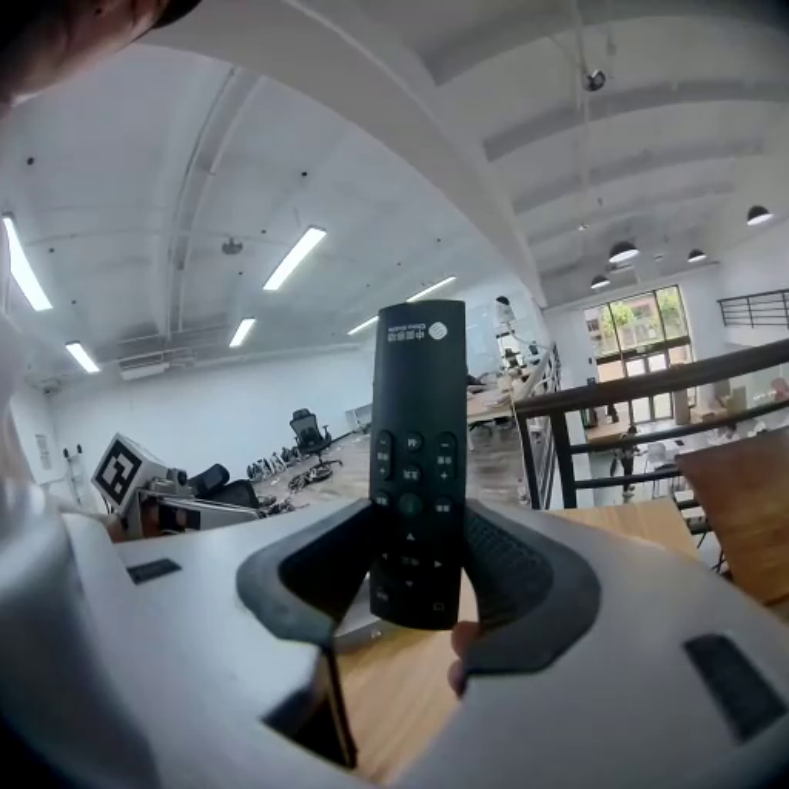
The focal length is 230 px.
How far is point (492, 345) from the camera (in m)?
5.323
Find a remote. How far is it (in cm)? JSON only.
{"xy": [421, 349], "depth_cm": 10.1}
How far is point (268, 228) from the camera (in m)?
2.374
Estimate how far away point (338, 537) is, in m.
0.072
